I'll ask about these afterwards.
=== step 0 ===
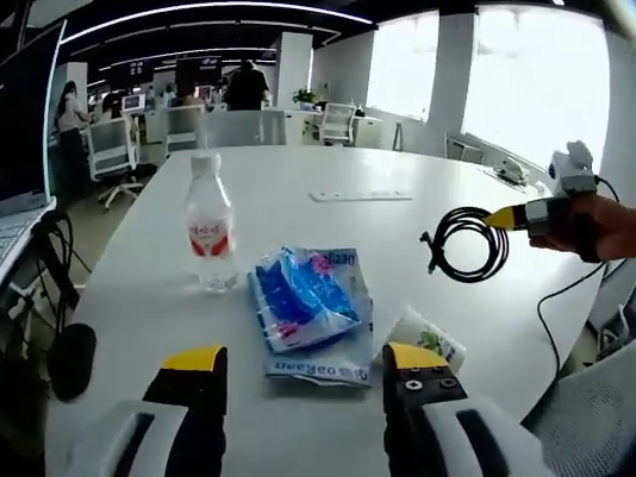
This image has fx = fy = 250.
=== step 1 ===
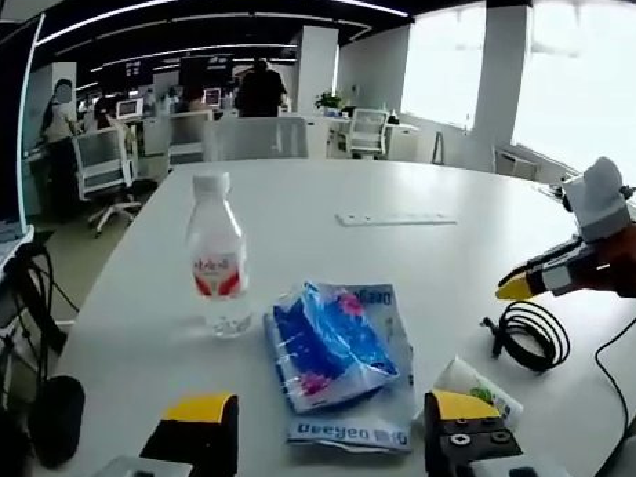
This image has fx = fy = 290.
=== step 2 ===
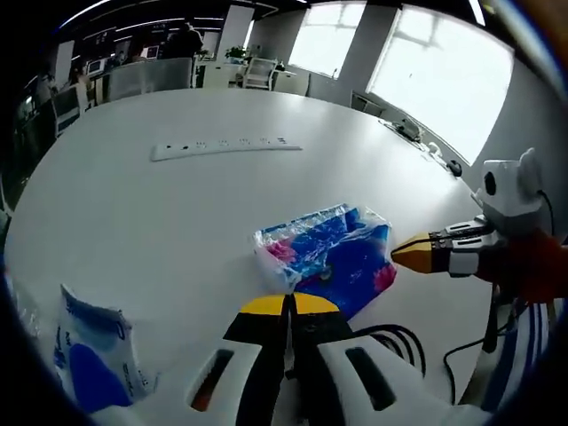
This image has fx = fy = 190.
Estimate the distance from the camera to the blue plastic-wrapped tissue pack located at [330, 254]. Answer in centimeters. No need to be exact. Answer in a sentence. I'd estimate 15 cm.
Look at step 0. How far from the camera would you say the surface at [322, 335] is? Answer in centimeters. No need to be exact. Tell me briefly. Somewhere near 24 cm.
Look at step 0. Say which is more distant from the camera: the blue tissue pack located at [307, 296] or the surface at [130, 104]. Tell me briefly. The surface at [130, 104], I'd say.
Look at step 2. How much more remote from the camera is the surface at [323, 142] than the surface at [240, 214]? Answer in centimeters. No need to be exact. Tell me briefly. Around 23 cm deeper.
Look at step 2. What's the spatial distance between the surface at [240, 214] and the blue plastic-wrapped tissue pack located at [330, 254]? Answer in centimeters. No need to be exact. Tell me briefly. Estimated: 11 cm.
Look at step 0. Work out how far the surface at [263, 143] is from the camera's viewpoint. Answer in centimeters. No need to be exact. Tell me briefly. 109 cm from the camera.
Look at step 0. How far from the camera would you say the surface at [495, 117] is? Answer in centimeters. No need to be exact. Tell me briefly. Roughly 205 cm from the viewpoint.
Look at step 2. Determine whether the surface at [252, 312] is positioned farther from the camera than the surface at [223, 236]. No.
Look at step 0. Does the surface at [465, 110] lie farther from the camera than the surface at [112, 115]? Yes.
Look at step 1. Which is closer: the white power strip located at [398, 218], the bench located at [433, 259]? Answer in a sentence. The bench is in front.
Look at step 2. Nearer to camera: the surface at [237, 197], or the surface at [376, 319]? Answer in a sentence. The nearer one is the surface at [376, 319].
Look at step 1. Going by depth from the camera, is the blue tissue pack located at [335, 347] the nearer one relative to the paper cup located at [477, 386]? No.
